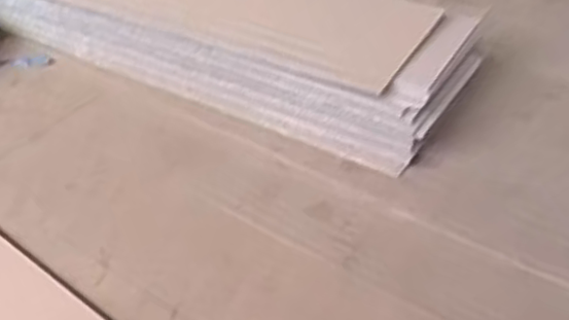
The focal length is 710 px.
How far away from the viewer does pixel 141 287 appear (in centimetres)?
80.1

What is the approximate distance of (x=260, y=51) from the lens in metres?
0.985

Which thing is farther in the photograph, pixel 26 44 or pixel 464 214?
pixel 26 44

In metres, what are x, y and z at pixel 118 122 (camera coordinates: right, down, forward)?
(-0.247, -0.056, 1.043)

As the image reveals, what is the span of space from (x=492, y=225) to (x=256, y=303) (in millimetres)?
321

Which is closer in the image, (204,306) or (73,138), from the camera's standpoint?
(204,306)

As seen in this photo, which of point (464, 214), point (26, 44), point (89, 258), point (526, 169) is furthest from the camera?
point (26, 44)

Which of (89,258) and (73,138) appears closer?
(89,258)

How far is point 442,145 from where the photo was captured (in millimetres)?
1053

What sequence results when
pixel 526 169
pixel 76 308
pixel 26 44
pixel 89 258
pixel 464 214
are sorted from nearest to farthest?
pixel 76 308, pixel 89 258, pixel 464 214, pixel 526 169, pixel 26 44

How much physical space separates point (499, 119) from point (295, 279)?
0.475m

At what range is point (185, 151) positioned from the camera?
3.263 feet

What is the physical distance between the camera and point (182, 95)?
3.699ft

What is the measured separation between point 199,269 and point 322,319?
0.495ft

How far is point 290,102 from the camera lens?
103.5 centimetres

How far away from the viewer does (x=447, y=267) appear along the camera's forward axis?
0.866 metres

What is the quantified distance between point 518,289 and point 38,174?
2.042 ft

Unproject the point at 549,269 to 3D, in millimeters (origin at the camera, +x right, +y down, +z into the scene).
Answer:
(301, 127, 880)

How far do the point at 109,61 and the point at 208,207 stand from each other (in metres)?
0.391

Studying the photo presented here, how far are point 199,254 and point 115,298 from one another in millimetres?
113

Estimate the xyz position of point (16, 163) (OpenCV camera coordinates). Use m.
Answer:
(-0.378, 0.003, 0.964)

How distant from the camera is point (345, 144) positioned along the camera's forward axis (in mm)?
1022

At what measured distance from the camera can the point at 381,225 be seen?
0.910m
